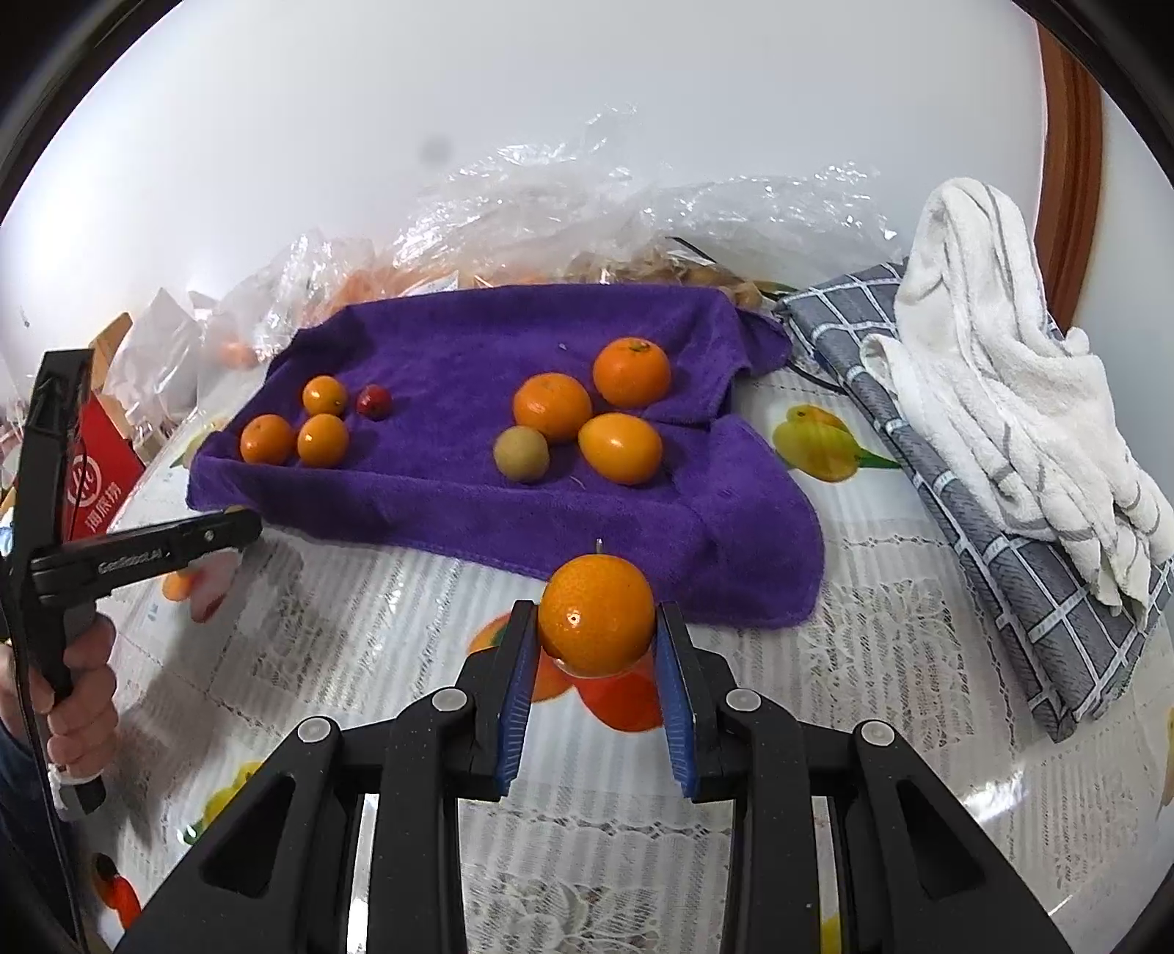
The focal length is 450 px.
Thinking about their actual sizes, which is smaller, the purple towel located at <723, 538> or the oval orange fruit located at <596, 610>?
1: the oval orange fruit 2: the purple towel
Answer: 1
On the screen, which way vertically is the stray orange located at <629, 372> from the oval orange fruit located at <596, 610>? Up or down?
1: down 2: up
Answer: 2
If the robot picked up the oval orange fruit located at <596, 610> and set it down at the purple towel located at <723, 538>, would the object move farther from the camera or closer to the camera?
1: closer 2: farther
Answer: 2
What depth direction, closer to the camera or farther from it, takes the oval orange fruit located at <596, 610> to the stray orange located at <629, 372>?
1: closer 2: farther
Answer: 2
